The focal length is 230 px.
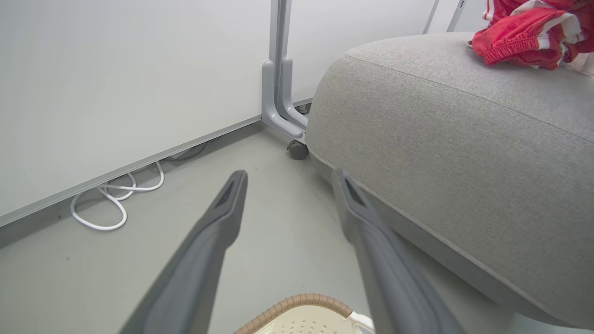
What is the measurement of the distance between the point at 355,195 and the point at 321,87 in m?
0.407

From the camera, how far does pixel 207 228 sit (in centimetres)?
7.4

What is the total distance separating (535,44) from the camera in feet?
0.928

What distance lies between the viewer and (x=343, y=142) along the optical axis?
1.447 ft

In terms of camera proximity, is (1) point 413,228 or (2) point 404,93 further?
(1) point 413,228

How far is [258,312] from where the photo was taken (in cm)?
36.6

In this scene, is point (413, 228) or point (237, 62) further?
point (237, 62)

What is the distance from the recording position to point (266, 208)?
0.533 metres

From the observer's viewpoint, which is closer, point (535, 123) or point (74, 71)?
point (535, 123)

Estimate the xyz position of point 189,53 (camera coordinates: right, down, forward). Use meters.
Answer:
(-0.225, -0.225, 0.468)

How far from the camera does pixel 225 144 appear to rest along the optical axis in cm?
70.6

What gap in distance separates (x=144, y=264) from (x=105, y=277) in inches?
2.49

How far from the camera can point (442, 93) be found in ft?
1.017

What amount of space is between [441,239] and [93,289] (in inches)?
23.26

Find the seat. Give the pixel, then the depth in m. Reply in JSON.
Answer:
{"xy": [441, 139], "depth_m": 0.315}

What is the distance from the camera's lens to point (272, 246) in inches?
18.20

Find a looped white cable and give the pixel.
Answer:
(112,204)

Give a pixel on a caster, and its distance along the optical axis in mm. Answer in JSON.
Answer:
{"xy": [298, 150], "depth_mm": 682}

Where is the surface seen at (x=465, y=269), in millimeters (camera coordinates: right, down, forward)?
(281, 184, 365)

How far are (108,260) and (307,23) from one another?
0.758 m
